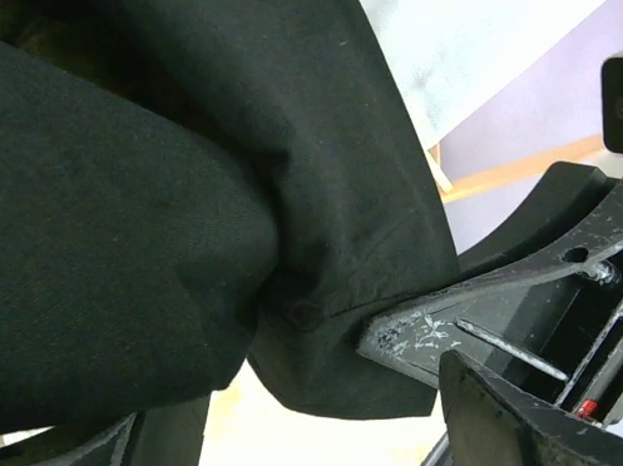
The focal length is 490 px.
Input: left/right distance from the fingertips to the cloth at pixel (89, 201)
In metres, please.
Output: 0.040 m to the left
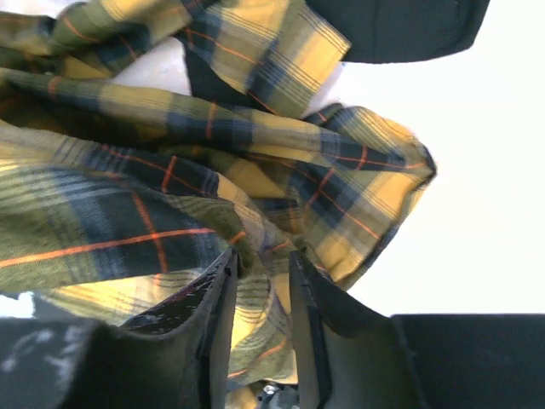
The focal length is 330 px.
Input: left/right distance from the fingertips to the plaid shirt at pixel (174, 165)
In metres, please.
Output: 0.061 m to the left
